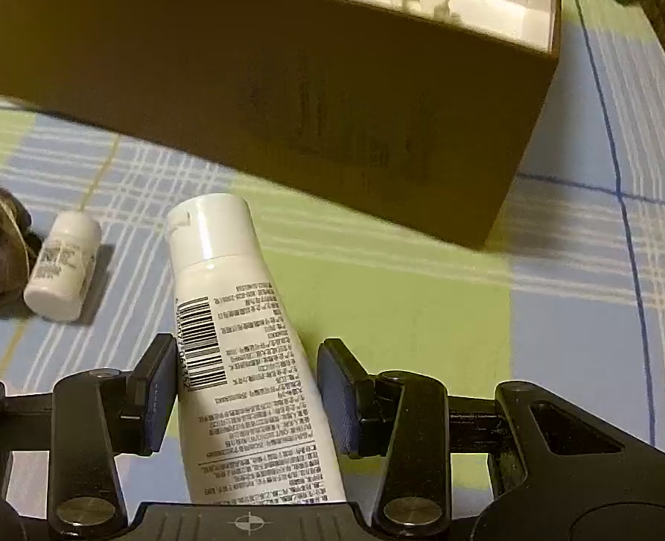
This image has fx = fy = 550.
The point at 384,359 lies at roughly 24.0 centimetres from the camera.
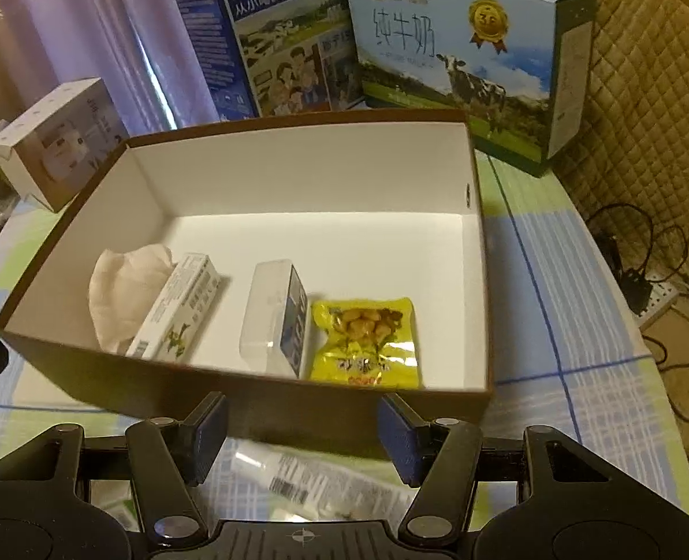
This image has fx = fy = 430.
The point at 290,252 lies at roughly 41.5 centimetres from the camera.
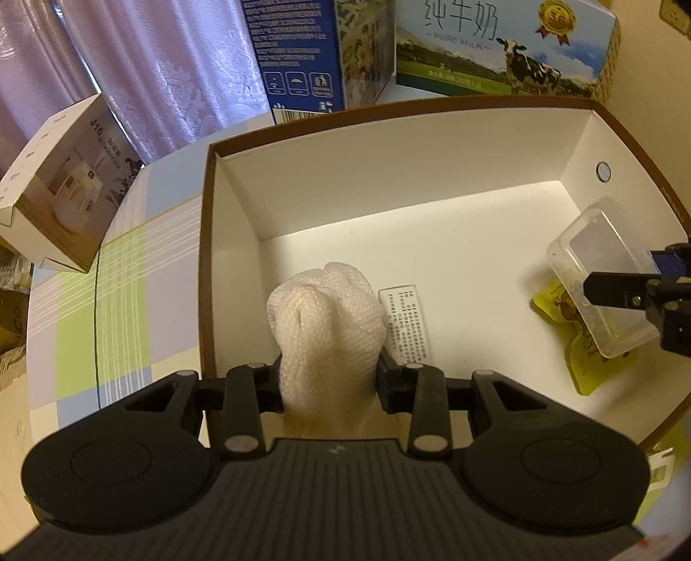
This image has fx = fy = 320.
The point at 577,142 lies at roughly 24.1 centimetres from the camera.
